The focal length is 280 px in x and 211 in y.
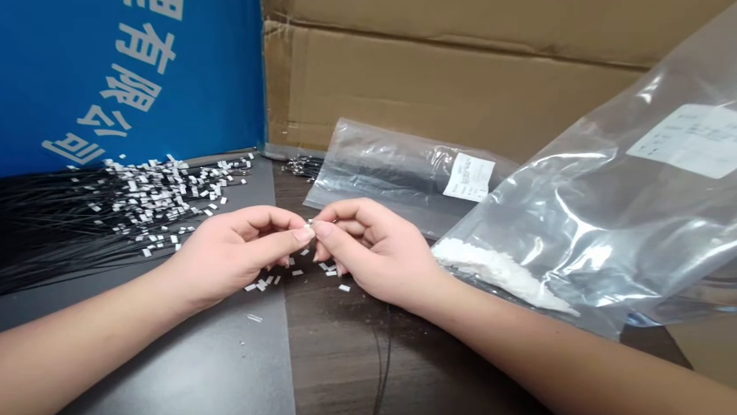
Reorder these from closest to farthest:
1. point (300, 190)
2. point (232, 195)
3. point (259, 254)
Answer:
point (259, 254) → point (232, 195) → point (300, 190)

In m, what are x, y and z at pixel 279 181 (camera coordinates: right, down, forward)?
(-0.122, -0.047, 0.380)

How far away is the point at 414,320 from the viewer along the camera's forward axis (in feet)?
0.825

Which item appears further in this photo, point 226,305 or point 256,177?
point 256,177

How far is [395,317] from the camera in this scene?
0.818ft

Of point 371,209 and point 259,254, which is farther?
point 371,209

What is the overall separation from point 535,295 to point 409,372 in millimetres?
165

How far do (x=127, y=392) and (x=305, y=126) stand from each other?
1.287 ft

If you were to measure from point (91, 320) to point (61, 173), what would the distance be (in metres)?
0.237

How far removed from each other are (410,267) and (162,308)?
18.3cm

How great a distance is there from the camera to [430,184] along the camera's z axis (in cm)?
37.2

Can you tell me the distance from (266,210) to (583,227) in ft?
0.980

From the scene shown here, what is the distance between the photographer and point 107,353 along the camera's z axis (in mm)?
131

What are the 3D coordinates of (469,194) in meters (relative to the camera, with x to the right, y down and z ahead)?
(0.118, -0.017, 0.373)

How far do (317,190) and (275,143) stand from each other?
0.357ft

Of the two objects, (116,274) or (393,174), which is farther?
(393,174)

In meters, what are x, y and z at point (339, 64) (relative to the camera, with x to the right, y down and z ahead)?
(-0.033, -0.182, 0.315)

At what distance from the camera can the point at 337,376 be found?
7.57 inches

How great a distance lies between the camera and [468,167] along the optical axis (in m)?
0.387

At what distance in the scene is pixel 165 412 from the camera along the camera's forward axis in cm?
14.0

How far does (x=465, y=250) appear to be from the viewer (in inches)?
12.55

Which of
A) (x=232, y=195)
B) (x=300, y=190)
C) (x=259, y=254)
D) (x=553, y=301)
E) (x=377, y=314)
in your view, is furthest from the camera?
(x=300, y=190)

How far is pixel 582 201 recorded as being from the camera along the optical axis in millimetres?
319
